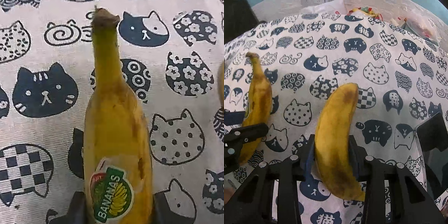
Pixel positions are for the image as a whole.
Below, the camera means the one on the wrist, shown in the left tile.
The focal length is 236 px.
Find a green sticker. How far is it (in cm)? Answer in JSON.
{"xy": [115, 197], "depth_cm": 9.9}
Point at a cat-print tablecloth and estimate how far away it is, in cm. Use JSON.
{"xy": [3, 70], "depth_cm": 13.4}
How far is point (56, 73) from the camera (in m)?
0.144
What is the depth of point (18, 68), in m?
0.138
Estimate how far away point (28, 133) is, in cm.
13.3
